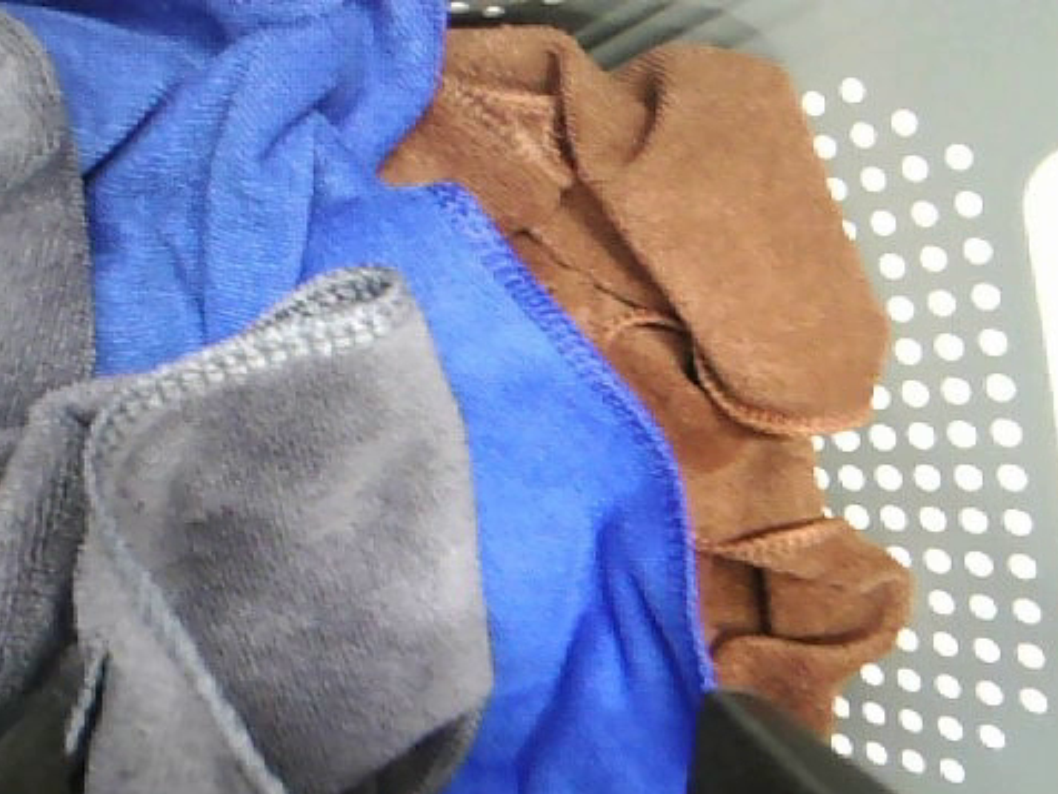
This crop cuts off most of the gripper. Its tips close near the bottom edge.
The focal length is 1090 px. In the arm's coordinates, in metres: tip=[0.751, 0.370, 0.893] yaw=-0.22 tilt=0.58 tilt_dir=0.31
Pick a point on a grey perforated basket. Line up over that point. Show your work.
Grey perforated basket: at (961, 221)
Spot straight below the gripper: (173, 651)
Gap right in the image ~ 0.174 m
Gap up in the image ~ 0.082 m
Image right, in the arm's axes = (cos(yaw), sin(yaw)) = (cos(-0.22), sin(-0.22)) = (0.976, -0.218)
Image up, in the arm's axes = (-sin(yaw), cos(yaw)) = (0.218, 0.976)
Move = gap right * image right + gap up * image up = 0.174 * (0.976, -0.218) + 0.082 * (0.218, 0.976) = (0.188, 0.042) m
New position = tip + move = (0.751, 0.370) + (0.188, 0.042) = (0.939, 0.412) m
Distance to move = sqrt(0.188**2 + 0.042**2) = 0.193 m
Lined up before the move (within 0.02 m)? 0.193 >= 0.02, so no
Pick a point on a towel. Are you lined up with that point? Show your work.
Towel: at (247, 557)
Spot straight below the gripper: (173, 651)
Gap right in the image ~ 0.012 m
Gap up in the image ~ 0.015 m
Image right, in the arm's axes = (cos(yaw), sin(yaw)) = (cos(-0.22), sin(-0.22)) = (0.976, -0.218)
Image up, in the arm's axes = (-sin(yaw), cos(yaw)) = (0.218, 0.976)
Move = gap right * image right + gap up * image up = 0.012 * (0.976, -0.218) + 0.015 * (0.218, 0.976) = (0.015, 0.012) m
New position = tip + move = (0.751, 0.370) + (0.015, 0.012) = (0.766, 0.382) m
Distance to move = sqrt(0.015**2 + 0.012**2) = 0.019 m
Lined up (within 0.02 m)? 0.019 < 0.02, so yes
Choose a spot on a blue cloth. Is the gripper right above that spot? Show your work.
Blue cloth: at (559, 557)
Spot straight below the gripper: (173, 651)
Gap right in the image ~ 0.111 m
Gap up in the image ~ 0.004 m
Image right, in the arm's axes = (cos(yaw), sin(yaw)) = (cos(-0.22), sin(-0.22)) = (0.976, -0.218)
Image up, in the arm's axes = (-sin(yaw), cos(yaw)) = (0.218, 0.976)
Move = gap right * image right + gap up * image up = 0.111 * (0.976, -0.218) + 0.004 * (0.218, 0.976) = (0.109, -0.020) m
New position = tip + move = (0.751, 0.370) + (0.109, -0.020) = (0.860, 0.350) m
Distance to move = sqrt(0.109**2 + (-0.020)**2) = 0.111 m
Lined up (within 0.02 m)? 0.111 >= 0.02, so no
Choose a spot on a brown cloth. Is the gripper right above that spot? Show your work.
Brown cloth: at (692, 243)
Spot straight below the gripper: (173, 651)
Gap right in the image ~ 0.131 m
Gap up in the image ~ 0.078 m
Image right, in the arm's axes = (cos(yaw), sin(yaw)) = (cos(-0.22), sin(-0.22)) = (0.976, -0.218)
Image up, in the arm's axes = (-sin(yaw), cos(yaw)) = (0.218, 0.976)
Move = gap right * image right + gap up * image up = 0.131 * (0.976, -0.218) + 0.078 * (0.218, 0.976) = (0.145, 0.048) m
New position = tip + move = (0.751, 0.370) + (0.145, 0.048) = (0.896, 0.418) m
Distance to move = sqrt(0.145**2 + 0.048**2) = 0.153 m
Lined up (within 0.02 m)? 0.153 >= 0.02, so no
